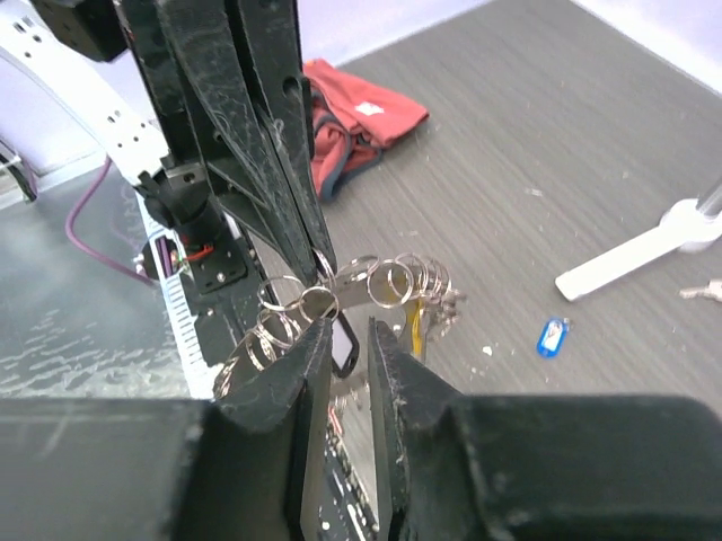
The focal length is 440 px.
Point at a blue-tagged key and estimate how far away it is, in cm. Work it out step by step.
Location: (555, 331)
Endpoints: (543, 357), (560, 319)
Apparent span = √((560 − 543)² + (357 − 319)²) = 42 px
True span ≈ 4.9 cm
Distance = focal length × true span ÷ apparent span = 440 × 4.9 ÷ 42 = 51.3 cm
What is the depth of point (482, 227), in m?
0.582
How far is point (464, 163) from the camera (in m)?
0.642
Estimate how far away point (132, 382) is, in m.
0.540
